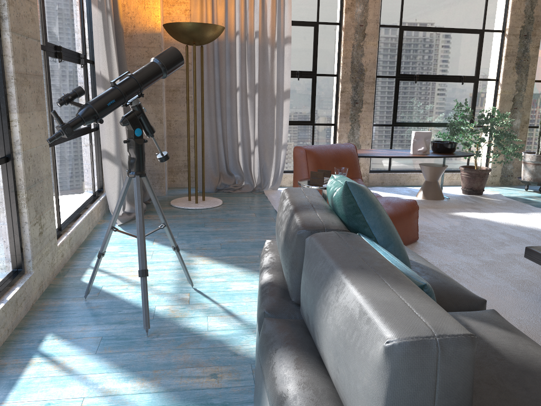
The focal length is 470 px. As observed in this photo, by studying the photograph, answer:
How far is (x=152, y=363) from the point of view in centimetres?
206

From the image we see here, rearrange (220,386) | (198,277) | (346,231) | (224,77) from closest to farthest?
1. (346,231)
2. (220,386)
3. (198,277)
4. (224,77)

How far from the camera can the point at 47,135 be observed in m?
2.89

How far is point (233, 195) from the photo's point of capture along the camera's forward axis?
5544mm

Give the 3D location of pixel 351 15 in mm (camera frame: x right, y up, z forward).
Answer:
(998, 2319, 5802)

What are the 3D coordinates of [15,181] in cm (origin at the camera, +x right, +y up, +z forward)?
(-136, 12, 249)

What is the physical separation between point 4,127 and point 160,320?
50.3 inches

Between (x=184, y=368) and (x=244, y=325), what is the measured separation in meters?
0.47

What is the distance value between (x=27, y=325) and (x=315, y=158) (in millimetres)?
2396

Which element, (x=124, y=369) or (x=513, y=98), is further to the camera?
(x=513, y=98)

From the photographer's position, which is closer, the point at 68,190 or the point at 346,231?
the point at 346,231

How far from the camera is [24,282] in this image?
2491 mm

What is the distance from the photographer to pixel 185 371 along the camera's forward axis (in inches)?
79.1

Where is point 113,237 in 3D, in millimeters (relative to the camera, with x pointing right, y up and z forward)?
(-1286, -284, 3847)

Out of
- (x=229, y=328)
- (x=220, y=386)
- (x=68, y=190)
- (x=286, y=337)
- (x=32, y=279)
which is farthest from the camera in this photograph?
(x=68, y=190)

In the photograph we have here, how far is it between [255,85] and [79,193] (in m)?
2.65

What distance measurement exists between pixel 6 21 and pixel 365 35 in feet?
14.8

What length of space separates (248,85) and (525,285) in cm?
377

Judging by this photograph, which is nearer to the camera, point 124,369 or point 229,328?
point 124,369

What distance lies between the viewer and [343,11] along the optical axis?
19.1 feet

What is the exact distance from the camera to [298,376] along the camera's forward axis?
134cm

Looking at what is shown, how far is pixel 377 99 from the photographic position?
6.17 m

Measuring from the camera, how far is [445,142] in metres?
5.75
